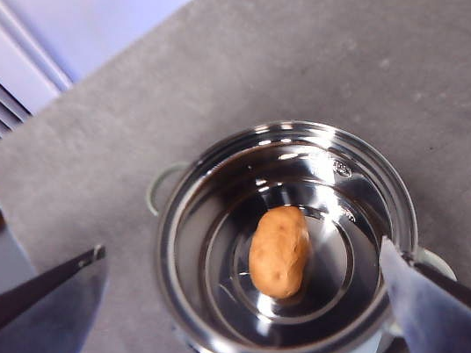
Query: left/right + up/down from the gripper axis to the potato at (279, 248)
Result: 3.0 cm right, 12.4 cm down
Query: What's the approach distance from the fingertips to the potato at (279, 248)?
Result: 21.2 cm
